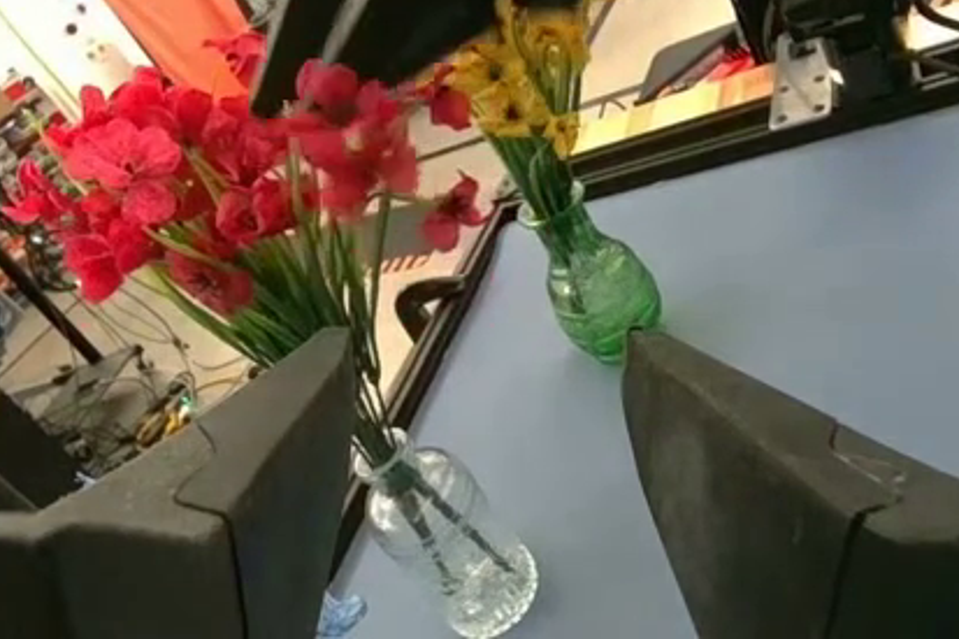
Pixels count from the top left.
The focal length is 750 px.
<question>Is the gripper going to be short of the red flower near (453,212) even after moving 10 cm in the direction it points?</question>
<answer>yes</answer>
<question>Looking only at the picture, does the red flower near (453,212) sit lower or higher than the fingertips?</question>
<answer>higher</answer>
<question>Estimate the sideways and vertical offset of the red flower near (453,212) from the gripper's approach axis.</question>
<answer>right: 0.1 cm, down: 3.1 cm</answer>
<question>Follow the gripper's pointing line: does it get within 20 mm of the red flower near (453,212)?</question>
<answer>no</answer>
